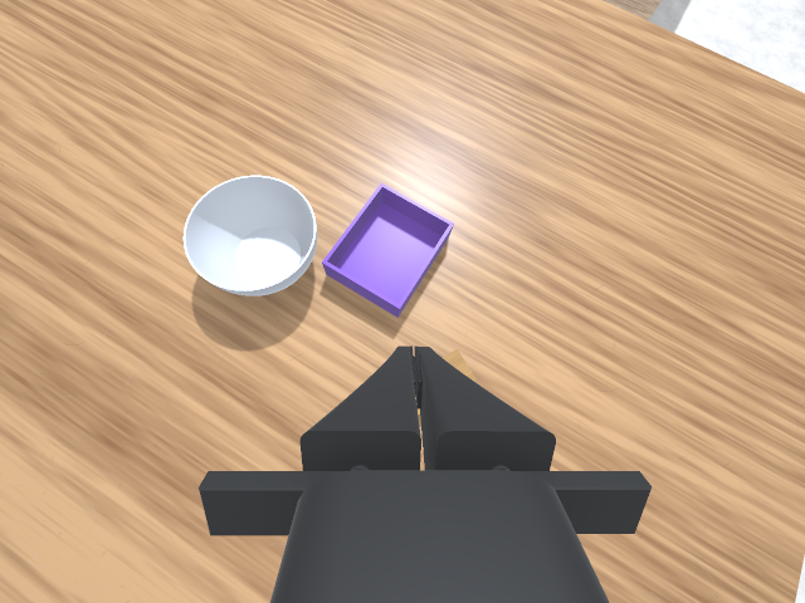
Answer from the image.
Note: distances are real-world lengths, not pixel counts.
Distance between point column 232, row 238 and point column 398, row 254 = 6.0 inches
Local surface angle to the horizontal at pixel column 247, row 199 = 70 degrees
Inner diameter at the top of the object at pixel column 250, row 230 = 3.9 inches
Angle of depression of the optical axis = 72 degrees
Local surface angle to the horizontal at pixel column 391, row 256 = 0 degrees
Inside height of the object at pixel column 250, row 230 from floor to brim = 1.9 inches
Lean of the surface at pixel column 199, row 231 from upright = 12 degrees
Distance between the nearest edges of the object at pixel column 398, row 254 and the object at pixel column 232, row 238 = 0.3 inches
